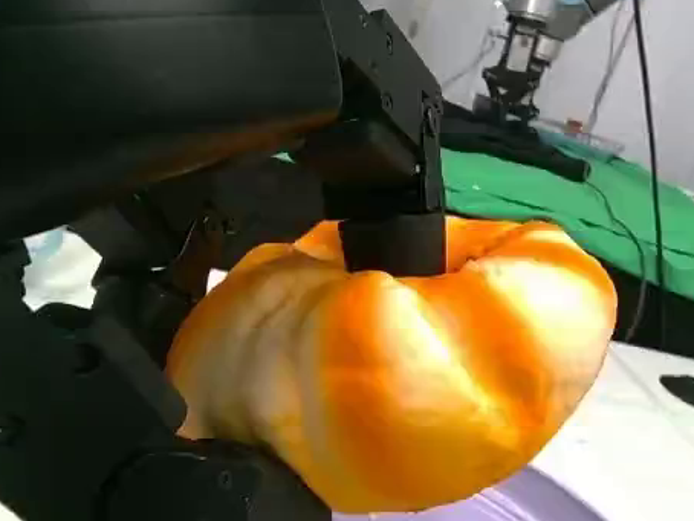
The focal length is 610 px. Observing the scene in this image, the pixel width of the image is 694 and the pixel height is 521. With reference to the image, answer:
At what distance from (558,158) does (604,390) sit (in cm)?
49.2

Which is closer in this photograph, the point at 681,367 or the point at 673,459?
the point at 673,459

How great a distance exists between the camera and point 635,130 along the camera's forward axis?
5.549ft

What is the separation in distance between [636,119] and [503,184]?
4.269ft

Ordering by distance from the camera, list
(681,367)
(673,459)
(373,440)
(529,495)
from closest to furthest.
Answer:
(373,440), (529,495), (673,459), (681,367)

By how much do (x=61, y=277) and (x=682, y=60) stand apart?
1755mm

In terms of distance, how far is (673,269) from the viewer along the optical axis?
0.546 metres

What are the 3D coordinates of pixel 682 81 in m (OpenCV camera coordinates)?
(0.925, -0.496, 1.659)

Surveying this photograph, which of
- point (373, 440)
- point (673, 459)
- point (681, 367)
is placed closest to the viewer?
point (373, 440)

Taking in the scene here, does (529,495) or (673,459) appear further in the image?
(673,459)

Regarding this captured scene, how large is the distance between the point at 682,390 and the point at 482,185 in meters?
0.245

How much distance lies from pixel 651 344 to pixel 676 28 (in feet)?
4.591

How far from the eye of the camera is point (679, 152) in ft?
5.658

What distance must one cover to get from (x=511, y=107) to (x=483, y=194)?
0.474 metres

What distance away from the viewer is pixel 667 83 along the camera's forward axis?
1.661m

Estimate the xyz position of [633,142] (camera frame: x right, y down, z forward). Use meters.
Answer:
(0.811, -0.335, 1.703)

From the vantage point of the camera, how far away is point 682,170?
1742 millimetres

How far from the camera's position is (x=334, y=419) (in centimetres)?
10.1

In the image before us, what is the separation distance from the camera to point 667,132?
170.6 centimetres

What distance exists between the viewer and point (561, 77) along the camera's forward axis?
5.390ft

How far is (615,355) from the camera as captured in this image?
526mm

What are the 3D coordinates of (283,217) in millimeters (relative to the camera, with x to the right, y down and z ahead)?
(-52, -35, 499)
